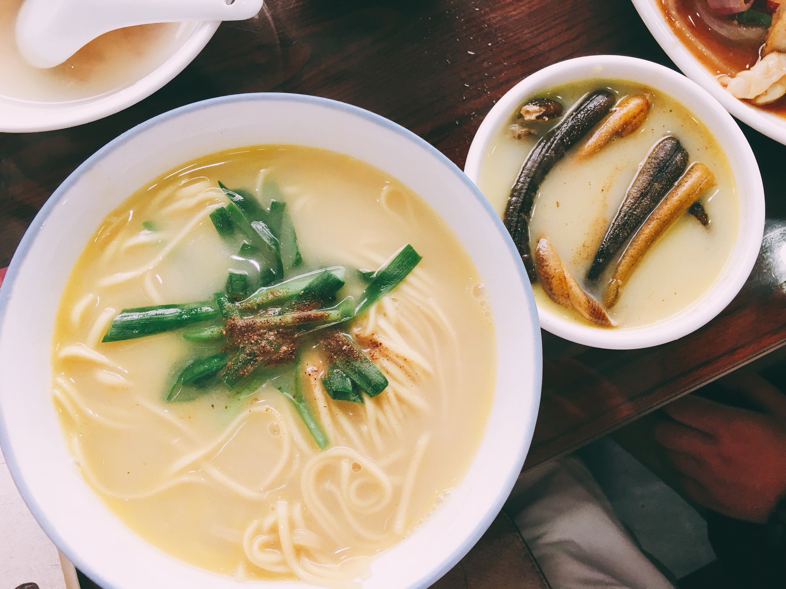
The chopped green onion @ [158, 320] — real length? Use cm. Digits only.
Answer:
4.3
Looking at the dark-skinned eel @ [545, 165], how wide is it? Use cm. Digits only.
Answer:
1.1
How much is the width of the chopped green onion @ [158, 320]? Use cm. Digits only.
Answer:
1.0
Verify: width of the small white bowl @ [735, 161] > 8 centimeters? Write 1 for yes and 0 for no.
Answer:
1
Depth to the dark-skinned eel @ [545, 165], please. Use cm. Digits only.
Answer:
30.8
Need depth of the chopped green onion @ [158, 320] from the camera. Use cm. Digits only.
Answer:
28.8
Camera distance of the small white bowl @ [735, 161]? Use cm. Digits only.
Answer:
31.3
